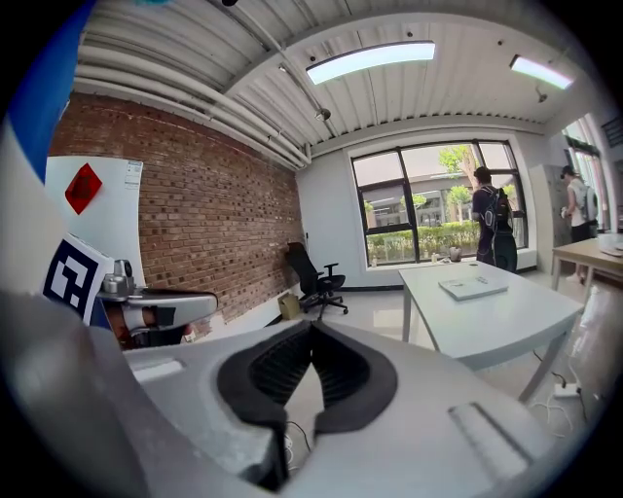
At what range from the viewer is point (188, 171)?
1055 mm

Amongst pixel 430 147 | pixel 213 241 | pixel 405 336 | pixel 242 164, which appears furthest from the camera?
pixel 430 147

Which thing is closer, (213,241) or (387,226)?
(213,241)

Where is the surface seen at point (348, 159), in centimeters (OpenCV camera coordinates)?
(64.8, -163.7, 241.8)

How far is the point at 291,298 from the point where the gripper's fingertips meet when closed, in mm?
2127

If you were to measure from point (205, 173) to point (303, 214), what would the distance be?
1966 millimetres

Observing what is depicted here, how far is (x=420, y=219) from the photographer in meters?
2.296

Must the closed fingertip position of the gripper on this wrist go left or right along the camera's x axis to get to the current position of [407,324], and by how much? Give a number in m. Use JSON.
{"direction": "right", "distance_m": 0.710}

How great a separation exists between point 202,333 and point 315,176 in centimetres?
300.2

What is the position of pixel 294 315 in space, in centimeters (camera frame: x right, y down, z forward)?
(-26.8, 99.6, 203.0)

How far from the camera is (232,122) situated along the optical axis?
3.987ft

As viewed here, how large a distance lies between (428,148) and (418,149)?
22.1 centimetres

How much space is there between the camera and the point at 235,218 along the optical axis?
1.555 m

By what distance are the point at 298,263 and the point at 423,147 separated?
313.8 centimetres

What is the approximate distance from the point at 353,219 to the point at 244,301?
7.058ft

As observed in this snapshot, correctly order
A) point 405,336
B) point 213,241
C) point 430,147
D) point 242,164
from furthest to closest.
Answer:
point 430,147 → point 242,164 → point 213,241 → point 405,336

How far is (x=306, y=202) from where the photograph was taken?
114.45 inches

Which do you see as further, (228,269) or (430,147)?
(430,147)

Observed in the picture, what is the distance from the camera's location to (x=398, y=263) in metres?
2.547

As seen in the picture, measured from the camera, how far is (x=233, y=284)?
4.748ft

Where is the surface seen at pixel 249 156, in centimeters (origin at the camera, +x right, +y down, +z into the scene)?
(-89.0, -129.9, 178.2)

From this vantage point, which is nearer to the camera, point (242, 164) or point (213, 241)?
point (213, 241)

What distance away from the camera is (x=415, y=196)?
7.483 ft

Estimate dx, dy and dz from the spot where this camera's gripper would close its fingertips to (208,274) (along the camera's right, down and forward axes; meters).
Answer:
(-0.983, 0.204, 1.110)

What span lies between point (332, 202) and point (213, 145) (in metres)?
2.085

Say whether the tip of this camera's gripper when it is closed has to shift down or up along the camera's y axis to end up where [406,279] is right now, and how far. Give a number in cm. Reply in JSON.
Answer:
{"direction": "down", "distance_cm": 13.0}

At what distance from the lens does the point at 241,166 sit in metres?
1.660
